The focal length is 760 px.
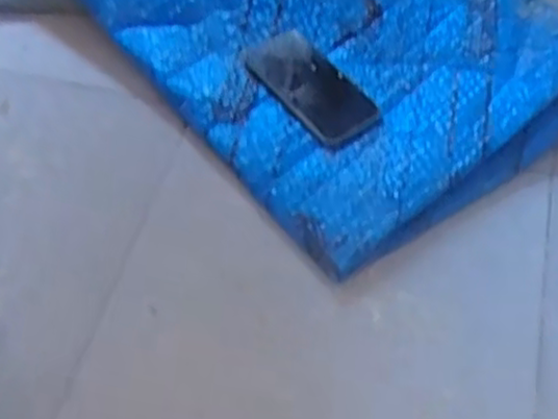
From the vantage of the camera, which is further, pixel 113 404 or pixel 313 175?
pixel 313 175

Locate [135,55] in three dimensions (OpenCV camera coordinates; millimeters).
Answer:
(-163, -176, 881)

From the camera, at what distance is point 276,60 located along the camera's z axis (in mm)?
873

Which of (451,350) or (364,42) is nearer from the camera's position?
(451,350)

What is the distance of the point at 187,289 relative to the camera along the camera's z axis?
733mm

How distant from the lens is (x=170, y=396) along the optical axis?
0.68 m

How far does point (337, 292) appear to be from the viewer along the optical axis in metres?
0.72

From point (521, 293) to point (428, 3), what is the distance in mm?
395

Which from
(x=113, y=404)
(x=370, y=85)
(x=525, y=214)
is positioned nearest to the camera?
(x=113, y=404)

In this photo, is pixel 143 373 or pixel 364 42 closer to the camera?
pixel 143 373

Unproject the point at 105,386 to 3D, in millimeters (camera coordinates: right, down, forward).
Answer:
(-151, 155, 691)

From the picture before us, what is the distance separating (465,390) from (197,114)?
1.321ft

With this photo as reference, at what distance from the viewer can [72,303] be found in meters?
0.75

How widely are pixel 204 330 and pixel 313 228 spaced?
0.462ft

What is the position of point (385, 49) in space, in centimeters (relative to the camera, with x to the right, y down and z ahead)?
(12.7, -19.0, 89.4)

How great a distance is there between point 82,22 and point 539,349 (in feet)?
2.08

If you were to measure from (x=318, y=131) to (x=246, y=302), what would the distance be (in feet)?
0.70

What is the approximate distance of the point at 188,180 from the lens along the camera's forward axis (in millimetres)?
800

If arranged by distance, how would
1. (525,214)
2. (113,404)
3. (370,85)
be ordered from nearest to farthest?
(113,404), (525,214), (370,85)

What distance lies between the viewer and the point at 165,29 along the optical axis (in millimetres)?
900

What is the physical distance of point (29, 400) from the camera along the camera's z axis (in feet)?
2.24

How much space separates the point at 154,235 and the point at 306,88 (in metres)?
0.24

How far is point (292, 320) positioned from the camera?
70.9cm
